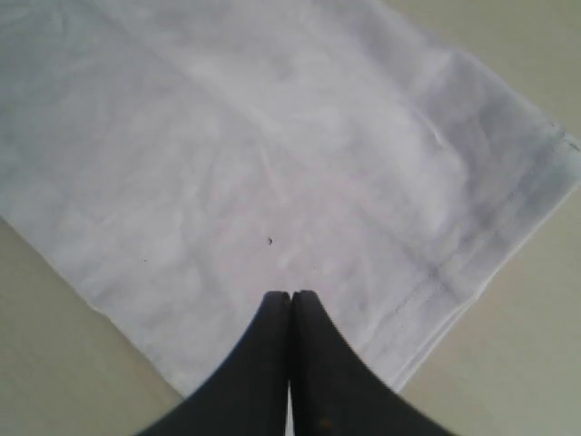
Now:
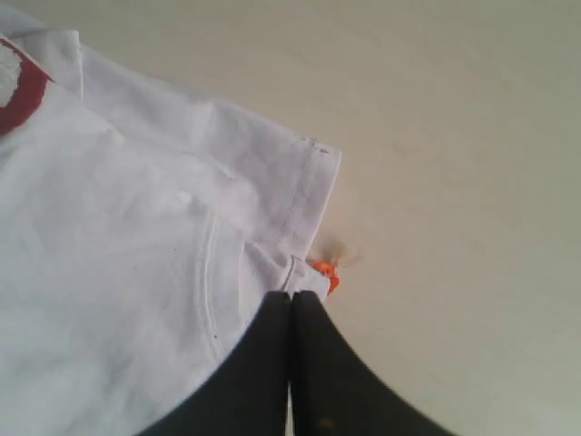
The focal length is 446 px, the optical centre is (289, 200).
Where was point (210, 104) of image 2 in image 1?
[448, 54]
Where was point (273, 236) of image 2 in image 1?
[470, 227]
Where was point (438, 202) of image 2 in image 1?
out of view
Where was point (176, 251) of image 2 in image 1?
[360, 207]
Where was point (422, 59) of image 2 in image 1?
out of view
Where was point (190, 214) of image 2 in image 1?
[386, 172]
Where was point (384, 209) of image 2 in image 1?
out of view
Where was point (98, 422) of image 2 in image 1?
hidden
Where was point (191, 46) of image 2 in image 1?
out of view
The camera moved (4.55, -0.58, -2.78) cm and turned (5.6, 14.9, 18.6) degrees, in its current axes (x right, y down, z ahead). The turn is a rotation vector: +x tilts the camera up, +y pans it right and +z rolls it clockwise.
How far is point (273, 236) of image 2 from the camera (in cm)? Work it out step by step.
In image 1: (470, 227)
Lens distortion: small
With the camera's turn undone = (470, 227) rotated by (-5.6, -14.9, -18.6) degrees = (354, 230)
Disparity in x = 354 - 273 = 81 px
Pixels from centre = 354 - 289 = 65 px
Depth = (focal length * move right - pixels from centre * move ahead) / disparity = (446 * 4.55 - 65 * (-2.78)) / 81 = (2029.3 - (-180.7)) / 81 = 2210 / 81 = 27.3 cm
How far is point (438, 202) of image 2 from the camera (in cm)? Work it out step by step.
In image 1: out of view, so can't triangulate
Depth ≈ 30.8 cm
